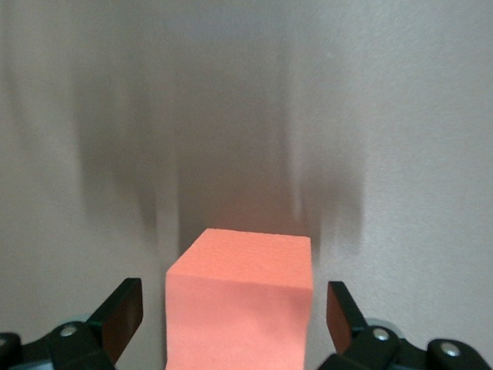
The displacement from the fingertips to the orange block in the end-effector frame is zero centimetres to the right, three centimetres up and four centimetres back.
